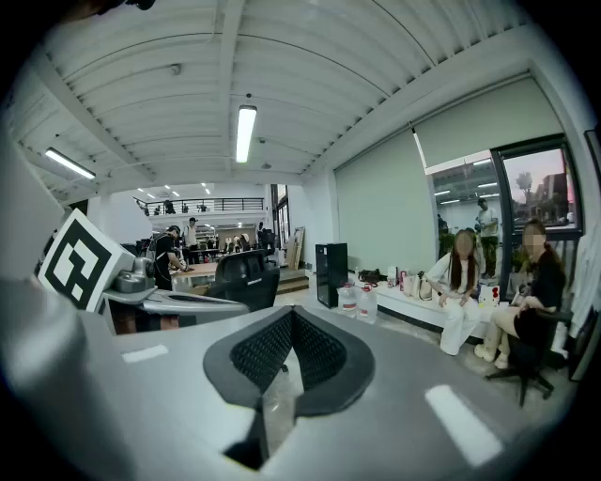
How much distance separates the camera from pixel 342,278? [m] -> 2.36 m.
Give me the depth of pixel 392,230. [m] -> 1.94 m.
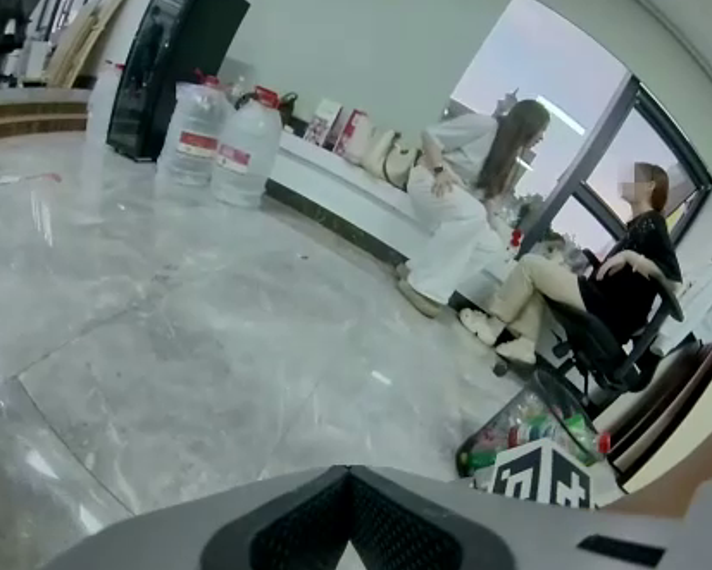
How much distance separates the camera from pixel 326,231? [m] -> 1.61 m.
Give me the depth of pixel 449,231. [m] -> 1.21 m.
